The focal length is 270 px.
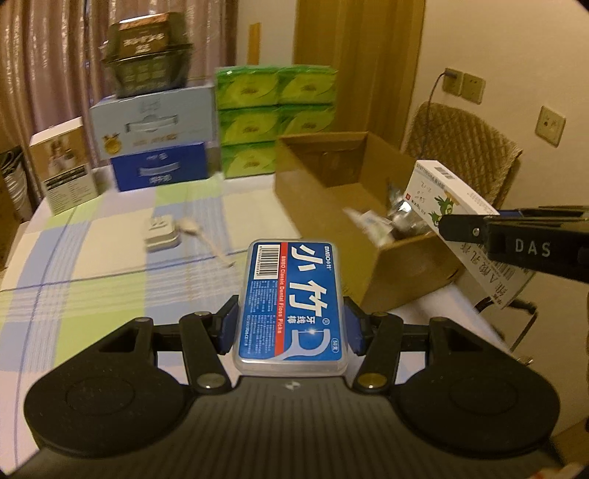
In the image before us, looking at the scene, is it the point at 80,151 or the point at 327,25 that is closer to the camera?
the point at 80,151

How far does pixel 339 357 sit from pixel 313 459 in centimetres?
7.6

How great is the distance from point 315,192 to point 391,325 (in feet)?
0.949

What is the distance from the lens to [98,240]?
419mm

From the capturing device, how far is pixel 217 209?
51.6 cm

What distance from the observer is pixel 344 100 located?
81.5cm

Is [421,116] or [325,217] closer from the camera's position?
[325,217]

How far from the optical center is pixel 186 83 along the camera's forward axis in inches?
19.70

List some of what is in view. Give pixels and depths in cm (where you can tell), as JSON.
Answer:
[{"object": "open cardboard box", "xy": [412, 258], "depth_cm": 28.5}, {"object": "white carton", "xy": [63, 165], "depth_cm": 42.5}, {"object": "medicine box", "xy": [453, 195]}, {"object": "tablecloth", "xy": [92, 258], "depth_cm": 38.4}, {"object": "blue dental floss pick case", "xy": [291, 302], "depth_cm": 13.1}]

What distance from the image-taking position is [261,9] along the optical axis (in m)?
0.795

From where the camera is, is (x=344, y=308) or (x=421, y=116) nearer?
(x=344, y=308)

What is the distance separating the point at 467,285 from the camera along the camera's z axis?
848 millimetres

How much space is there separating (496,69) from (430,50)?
0.283 metres

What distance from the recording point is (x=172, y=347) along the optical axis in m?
0.090

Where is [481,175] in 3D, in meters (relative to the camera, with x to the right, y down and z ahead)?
(0.552, -0.173, 0.651)

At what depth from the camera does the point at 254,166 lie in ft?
2.004

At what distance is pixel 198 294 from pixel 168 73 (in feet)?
1.417

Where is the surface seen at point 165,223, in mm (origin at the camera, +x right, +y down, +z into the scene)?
(-212, -20, 423)
